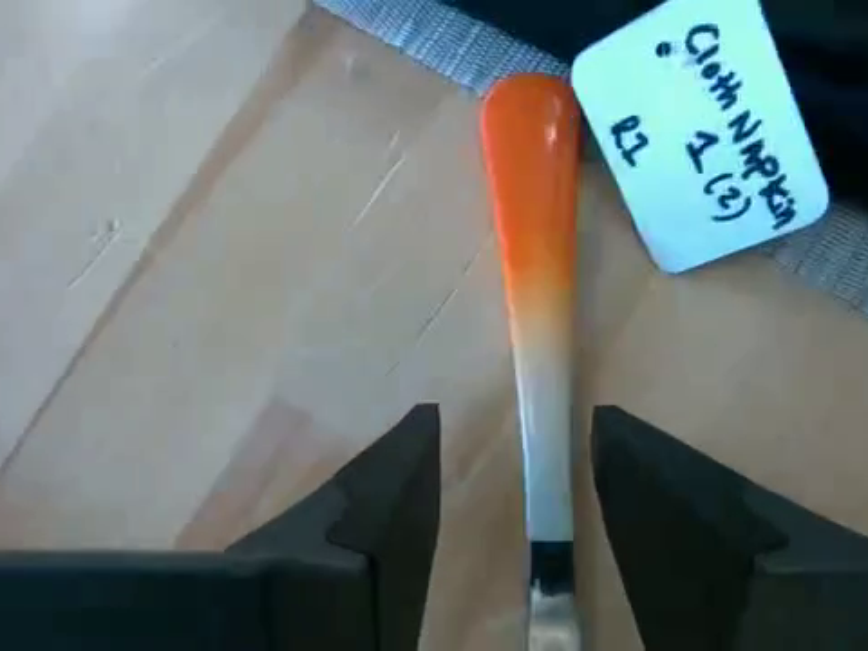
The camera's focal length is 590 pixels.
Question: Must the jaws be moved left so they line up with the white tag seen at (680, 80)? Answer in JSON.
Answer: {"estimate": false}

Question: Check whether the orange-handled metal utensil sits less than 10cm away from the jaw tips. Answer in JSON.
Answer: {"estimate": true}

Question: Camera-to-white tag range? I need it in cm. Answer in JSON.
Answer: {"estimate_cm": 11.2}

